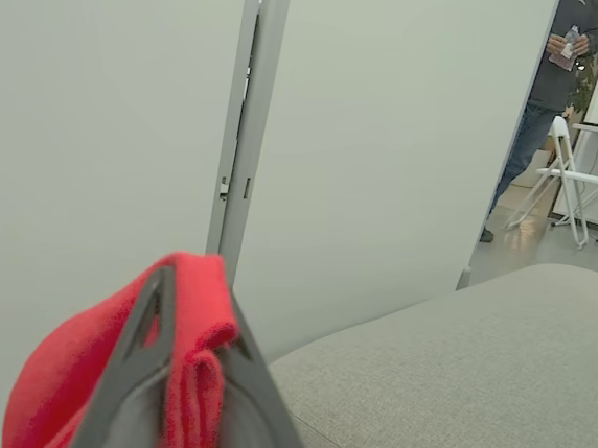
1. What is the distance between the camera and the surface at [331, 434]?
506 millimetres
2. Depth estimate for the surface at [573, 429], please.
555 millimetres
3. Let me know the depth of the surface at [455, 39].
1156 millimetres
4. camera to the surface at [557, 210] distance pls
4304 millimetres
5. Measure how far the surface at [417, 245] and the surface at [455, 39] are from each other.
468 millimetres
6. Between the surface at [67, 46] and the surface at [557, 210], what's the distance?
4328 millimetres
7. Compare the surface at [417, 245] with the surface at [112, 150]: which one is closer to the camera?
The surface at [112, 150]
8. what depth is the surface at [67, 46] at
530 millimetres
